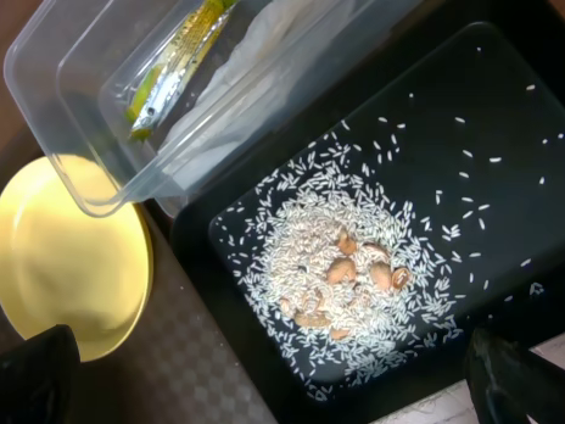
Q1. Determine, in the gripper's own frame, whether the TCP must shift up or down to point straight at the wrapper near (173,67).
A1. Up.

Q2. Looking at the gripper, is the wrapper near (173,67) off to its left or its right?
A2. left

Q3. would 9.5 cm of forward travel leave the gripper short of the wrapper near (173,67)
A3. Yes.

